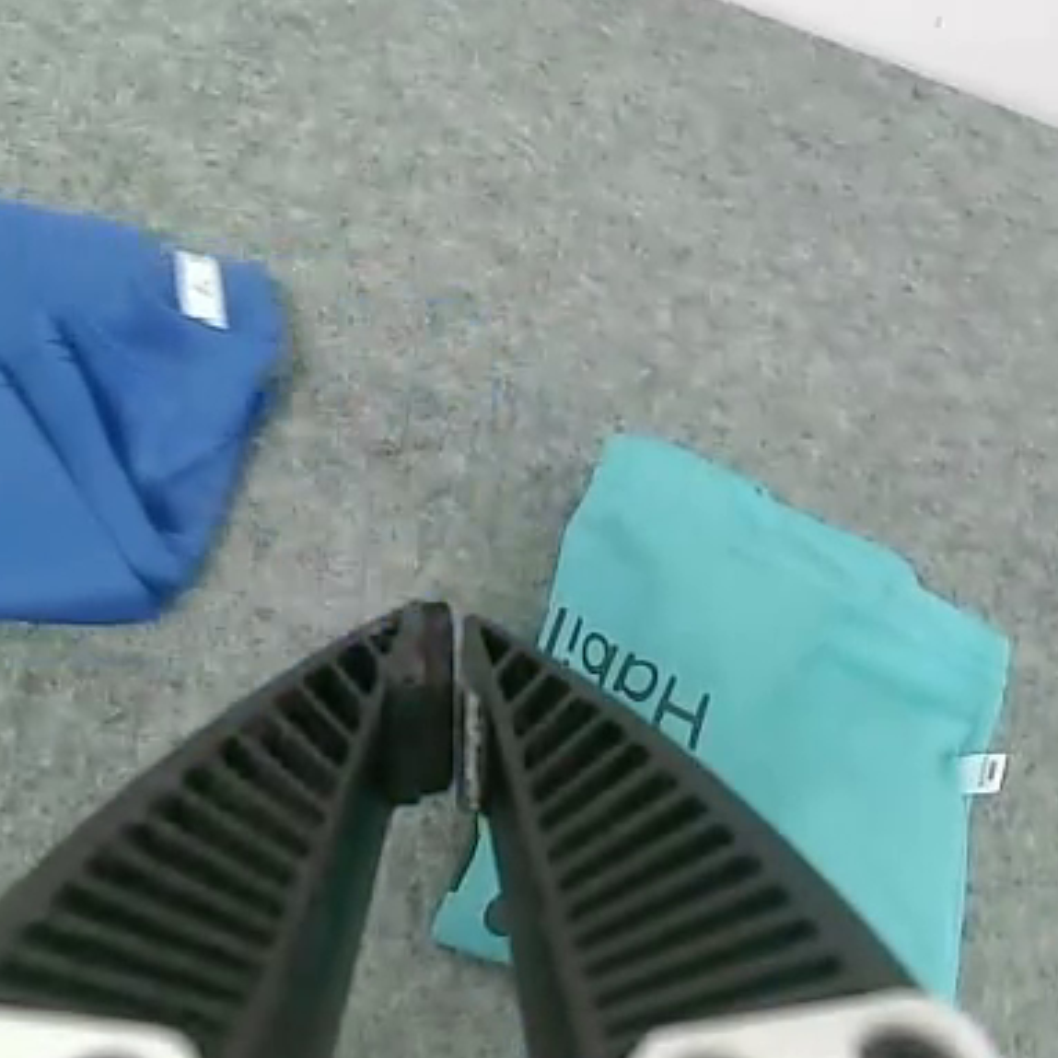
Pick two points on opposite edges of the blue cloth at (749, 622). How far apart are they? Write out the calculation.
True size ≈ 15.4 cm
Edge pixels: (592, 483), (968, 816)
Apparent size = √((968 − 592)² + (816 − 483)²) = 502 px
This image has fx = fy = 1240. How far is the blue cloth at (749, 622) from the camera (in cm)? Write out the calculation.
Depth = focal length × true size / apparent size = 1240 × 15.4 / 502 = 38.0 cm
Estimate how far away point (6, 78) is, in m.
0.406
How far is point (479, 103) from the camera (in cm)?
48.1
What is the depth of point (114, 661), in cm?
34.1
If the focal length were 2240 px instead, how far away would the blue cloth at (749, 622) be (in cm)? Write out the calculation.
Depth = focal length × true size / apparent size = 2240 × 15.4 / 502 = 68.7 cm
